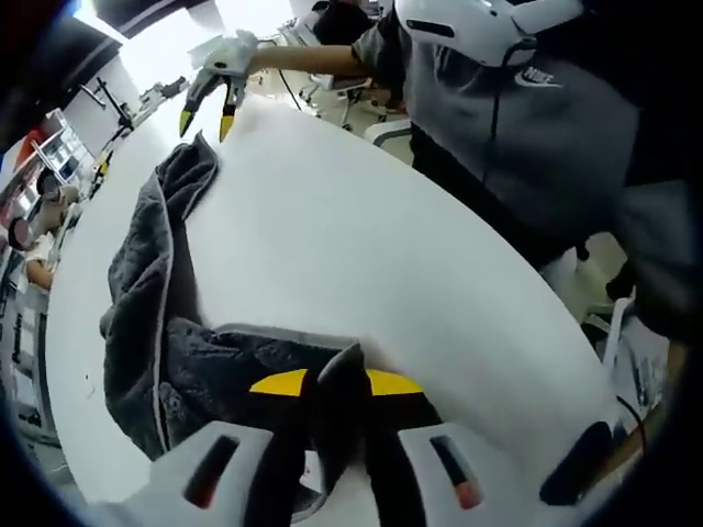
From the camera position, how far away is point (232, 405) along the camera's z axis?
10.6cm

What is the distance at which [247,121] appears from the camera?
0.358 m

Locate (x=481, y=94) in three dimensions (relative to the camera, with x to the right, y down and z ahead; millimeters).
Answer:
(139, -172, 158)

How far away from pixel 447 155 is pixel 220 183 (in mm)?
307

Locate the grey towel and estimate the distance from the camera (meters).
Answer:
[154, 296], 0.150 meters

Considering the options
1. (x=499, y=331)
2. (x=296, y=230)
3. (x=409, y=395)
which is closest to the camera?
(x=409, y=395)

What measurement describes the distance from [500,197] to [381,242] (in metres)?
0.160

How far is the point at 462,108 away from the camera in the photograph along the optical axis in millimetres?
189

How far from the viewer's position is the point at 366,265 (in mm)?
187

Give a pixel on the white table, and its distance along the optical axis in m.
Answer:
(363, 253), 0.192 m

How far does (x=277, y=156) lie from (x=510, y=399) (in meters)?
0.362

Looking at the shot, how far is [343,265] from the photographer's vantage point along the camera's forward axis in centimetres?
19.0

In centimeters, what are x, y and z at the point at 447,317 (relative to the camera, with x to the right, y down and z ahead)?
(7.6, 4.0, 15.8)

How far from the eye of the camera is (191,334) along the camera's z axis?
0.455 feet

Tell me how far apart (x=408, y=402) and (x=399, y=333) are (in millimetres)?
85

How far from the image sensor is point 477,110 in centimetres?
17.4

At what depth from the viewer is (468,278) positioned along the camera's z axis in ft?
0.555

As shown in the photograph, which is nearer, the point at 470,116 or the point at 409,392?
the point at 409,392

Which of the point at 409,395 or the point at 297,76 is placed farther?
the point at 297,76
